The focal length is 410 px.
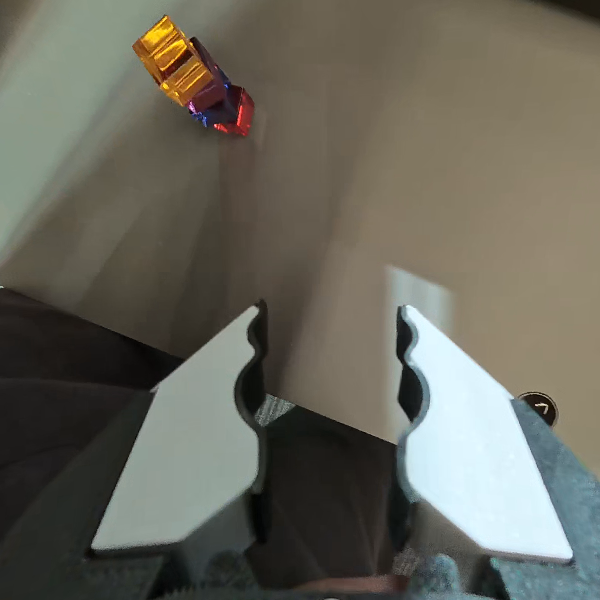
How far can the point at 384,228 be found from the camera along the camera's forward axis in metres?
0.302

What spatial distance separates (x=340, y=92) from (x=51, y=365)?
27.3 centimetres

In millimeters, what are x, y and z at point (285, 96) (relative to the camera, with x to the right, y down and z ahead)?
(-8, -143, 314)

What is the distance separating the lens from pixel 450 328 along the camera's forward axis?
29.5cm

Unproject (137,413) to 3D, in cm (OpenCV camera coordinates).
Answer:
(-3.4, 2.5, 8.8)

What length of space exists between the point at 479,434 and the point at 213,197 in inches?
11.40

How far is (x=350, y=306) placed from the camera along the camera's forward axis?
310 millimetres

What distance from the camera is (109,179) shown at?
346 mm

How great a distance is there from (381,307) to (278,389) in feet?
0.346

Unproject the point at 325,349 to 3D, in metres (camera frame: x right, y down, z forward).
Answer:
(0.022, 0.041, 0.316)

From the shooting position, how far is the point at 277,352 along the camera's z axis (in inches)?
12.76

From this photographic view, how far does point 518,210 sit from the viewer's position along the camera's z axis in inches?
11.11

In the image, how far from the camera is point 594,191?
10.69 inches

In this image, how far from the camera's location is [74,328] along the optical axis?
1.106 ft

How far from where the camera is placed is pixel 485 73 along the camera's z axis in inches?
11.17
